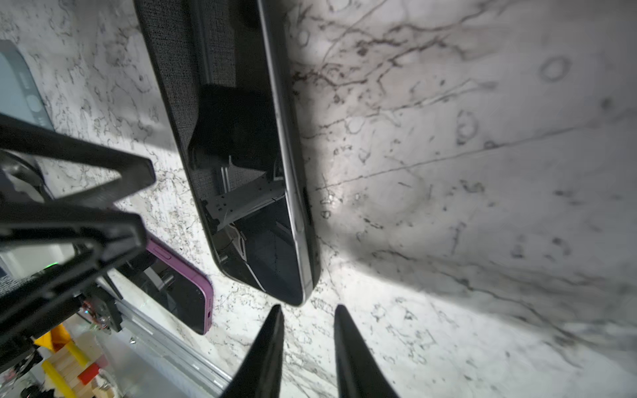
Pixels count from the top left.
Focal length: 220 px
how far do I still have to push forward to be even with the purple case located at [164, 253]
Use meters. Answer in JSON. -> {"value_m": 0.082}
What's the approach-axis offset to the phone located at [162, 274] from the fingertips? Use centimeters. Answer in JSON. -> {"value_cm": 7.9}
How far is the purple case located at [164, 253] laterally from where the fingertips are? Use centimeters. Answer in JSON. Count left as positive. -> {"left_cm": 11.8}
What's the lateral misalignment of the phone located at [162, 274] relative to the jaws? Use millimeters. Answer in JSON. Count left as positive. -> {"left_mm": 123}
